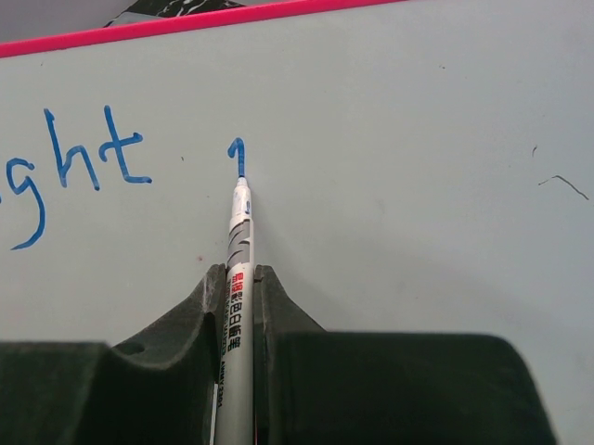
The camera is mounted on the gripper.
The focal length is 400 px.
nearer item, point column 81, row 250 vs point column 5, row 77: point column 5, row 77
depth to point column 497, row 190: 18.1 centimeters
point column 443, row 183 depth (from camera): 18.1 centimeters
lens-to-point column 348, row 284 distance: 20.3 centimeters
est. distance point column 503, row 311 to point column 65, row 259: 22.6 centimeters
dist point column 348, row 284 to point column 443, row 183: 6.5 centimeters
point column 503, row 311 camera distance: 20.2 centimeters
